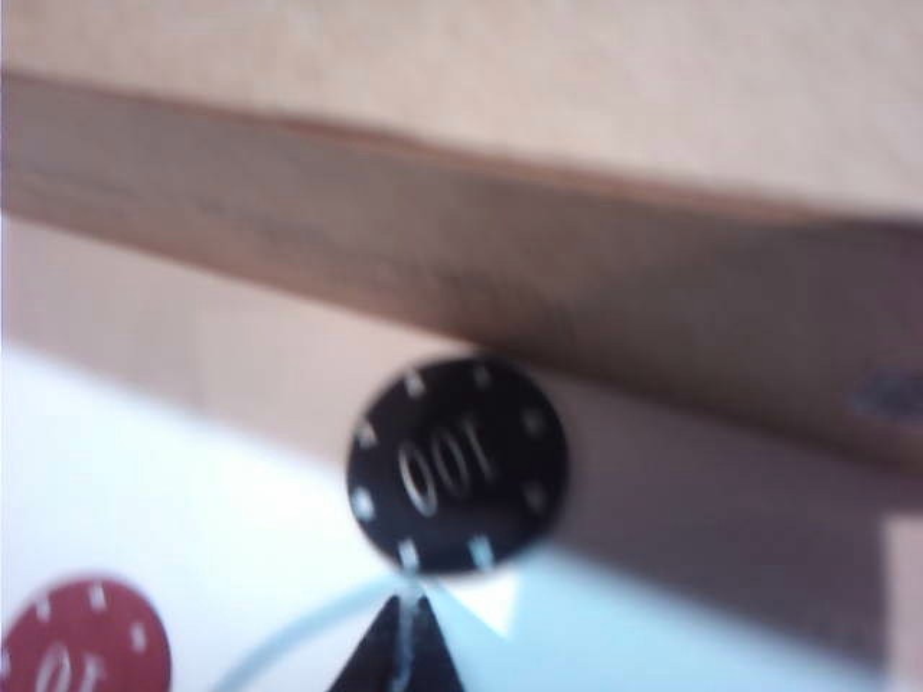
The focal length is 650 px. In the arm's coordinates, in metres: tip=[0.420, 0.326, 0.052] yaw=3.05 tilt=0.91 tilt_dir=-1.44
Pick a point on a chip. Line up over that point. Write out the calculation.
Chip: at (457, 463)
Spot straight below the gripper: (432, 596)
Gap right in the picture ≈ 0.004 m
Gap up in the picture ≈ 0.020 m
Picture right, in the arm's axes = (cos(yaw), sin(yaw)) = (cos(3.05), sin(3.05)) = (-0.996, 0.091)
Picture up, in the arm's axes = (-sin(yaw), cos(yaw)) = (-0.091, -0.996)
Move = gap right × picture right + gap up × picture up = 0.004 × (-0.996, 0.091) + 0.020 × (-0.091, -0.996) = (-0.006, -0.020) m
Target = tip + move = (0.420, 0.326) + (-0.006, -0.020) = (0.414, 0.306) m
Distance to move = √((-0.006)² + (-0.020)²) = 0.021 m
Lined up before moving (within 0.02 m)? 0.021 ≥ 0.02, so no
